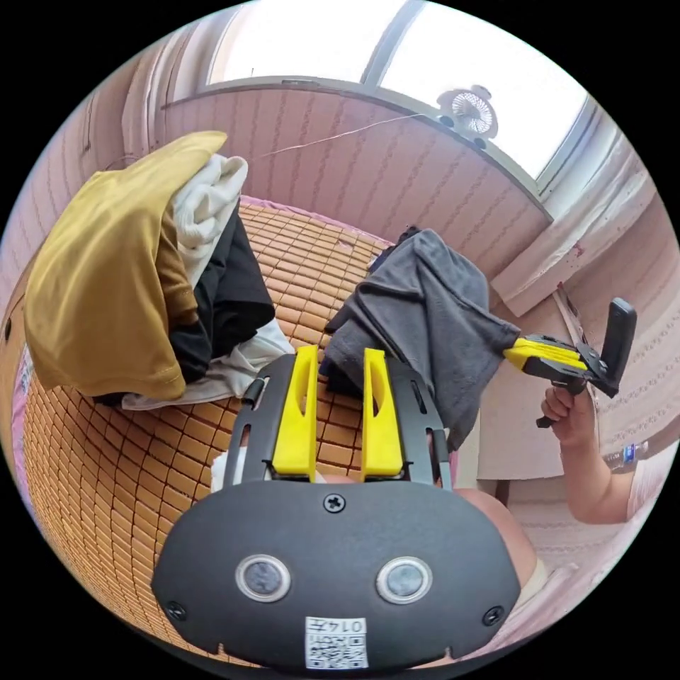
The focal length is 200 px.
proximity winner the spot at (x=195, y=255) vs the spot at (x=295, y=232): the spot at (x=195, y=255)
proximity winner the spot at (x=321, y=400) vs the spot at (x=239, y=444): the spot at (x=239, y=444)
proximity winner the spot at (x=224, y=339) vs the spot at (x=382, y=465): the spot at (x=382, y=465)
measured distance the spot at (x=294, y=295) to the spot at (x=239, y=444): 311 millimetres
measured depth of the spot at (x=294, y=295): 343 millimetres
